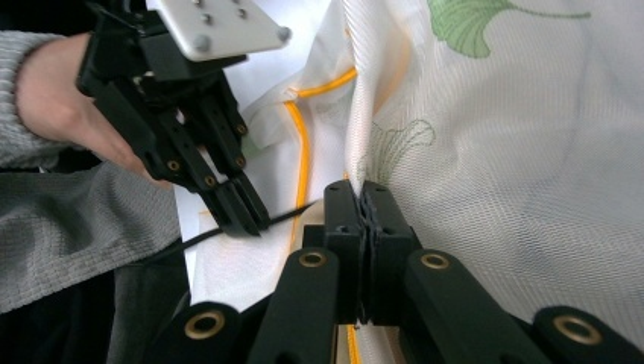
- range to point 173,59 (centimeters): 15
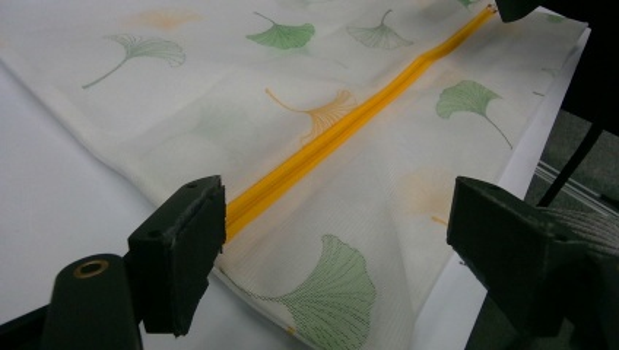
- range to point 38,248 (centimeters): 13
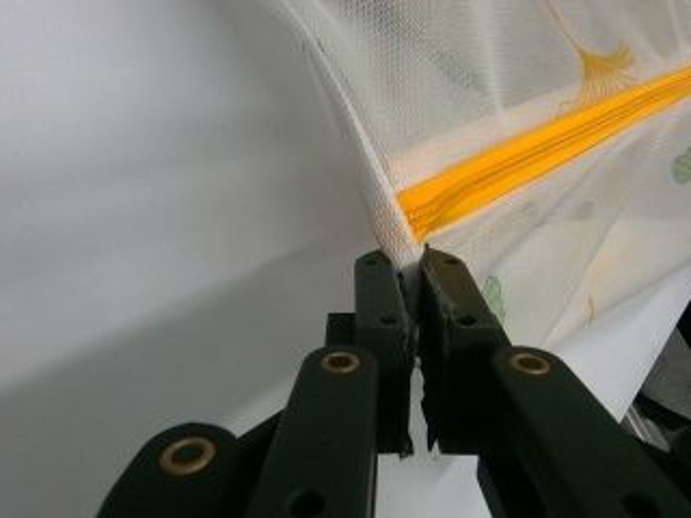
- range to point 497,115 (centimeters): 18
